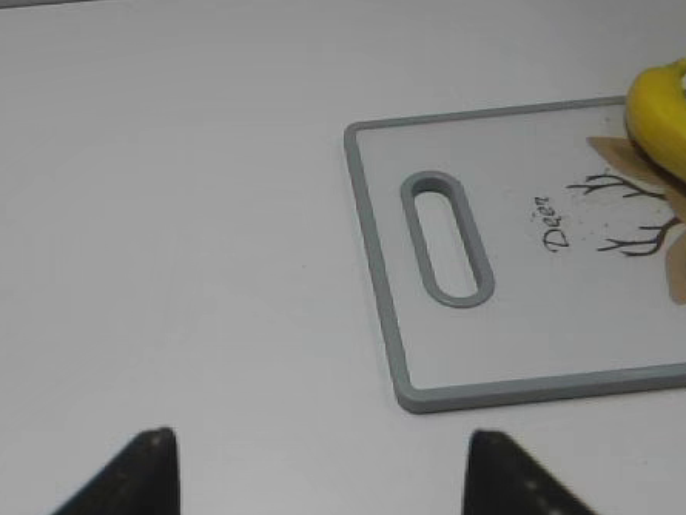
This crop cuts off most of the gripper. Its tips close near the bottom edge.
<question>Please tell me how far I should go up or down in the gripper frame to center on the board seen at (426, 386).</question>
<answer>down by 10.9 cm</answer>
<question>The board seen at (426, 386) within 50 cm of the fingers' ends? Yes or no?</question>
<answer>yes</answer>
